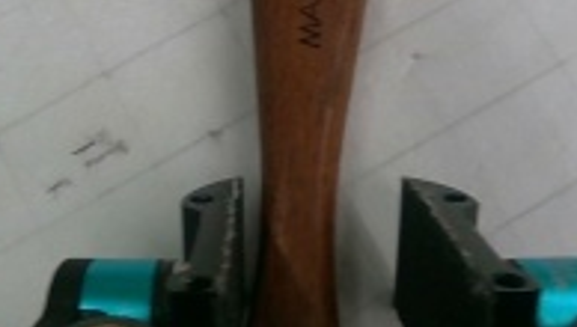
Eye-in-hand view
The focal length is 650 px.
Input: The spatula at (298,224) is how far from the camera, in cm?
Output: 8.8cm
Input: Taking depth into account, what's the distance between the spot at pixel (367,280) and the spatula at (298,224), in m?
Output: 0.025m
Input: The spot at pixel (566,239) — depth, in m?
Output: 0.109m
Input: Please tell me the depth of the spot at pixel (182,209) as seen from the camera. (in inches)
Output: 3.3in
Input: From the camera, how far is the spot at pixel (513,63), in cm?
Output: 11.5cm
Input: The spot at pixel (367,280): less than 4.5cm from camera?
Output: no
